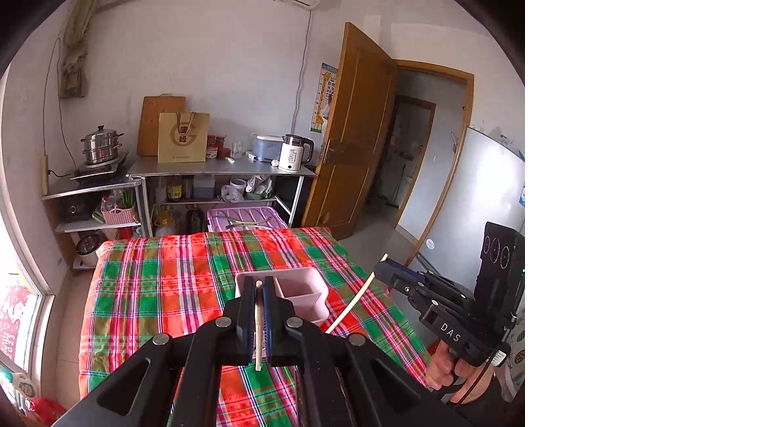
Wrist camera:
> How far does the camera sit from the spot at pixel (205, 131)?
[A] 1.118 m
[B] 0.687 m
A
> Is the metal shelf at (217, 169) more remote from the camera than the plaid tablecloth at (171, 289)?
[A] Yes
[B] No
A
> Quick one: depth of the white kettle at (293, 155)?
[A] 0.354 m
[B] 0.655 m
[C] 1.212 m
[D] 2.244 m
C
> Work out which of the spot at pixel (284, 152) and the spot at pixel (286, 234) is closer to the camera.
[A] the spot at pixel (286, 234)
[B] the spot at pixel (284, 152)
A
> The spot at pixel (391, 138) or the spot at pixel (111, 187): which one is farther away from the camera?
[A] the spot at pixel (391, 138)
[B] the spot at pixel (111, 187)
A
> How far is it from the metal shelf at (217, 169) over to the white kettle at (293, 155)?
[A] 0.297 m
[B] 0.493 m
B
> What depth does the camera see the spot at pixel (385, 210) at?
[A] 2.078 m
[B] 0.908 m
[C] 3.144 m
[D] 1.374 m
C
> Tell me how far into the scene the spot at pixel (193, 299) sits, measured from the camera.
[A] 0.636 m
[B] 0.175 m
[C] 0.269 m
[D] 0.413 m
D
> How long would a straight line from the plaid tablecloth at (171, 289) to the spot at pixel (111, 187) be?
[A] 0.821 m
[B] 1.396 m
A
